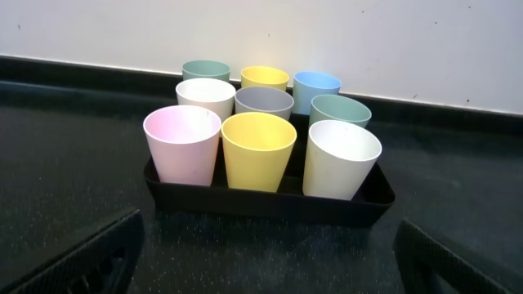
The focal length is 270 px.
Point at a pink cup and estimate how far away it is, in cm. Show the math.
Position in the image: (182, 126)
Edges: (177, 182), (183, 106)
Apparent span = sqrt((183 - 177)^2 + (182 - 106)^2) = 76 px
Real span ≈ 8.1 cm
Depth = focal length * real span / apparent span = 270 * 8.1 / 76 = 28.8 cm
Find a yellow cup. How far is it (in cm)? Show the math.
Position in the image: (258, 134)
Edges: (253, 190), (260, 112)
Apparent span = sqrt((260 - 253)^2 + (190 - 112)^2) = 78 px
Real span ≈ 8.3 cm
Depth = focal length * real span / apparent span = 270 * 8.3 / 78 = 28.7 cm
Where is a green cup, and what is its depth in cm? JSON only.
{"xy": [337, 107], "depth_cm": 36.4}
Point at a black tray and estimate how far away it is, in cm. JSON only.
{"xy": [283, 204], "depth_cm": 27.0}
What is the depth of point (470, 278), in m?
0.06
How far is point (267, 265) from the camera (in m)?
0.24
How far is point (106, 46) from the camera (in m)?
0.46
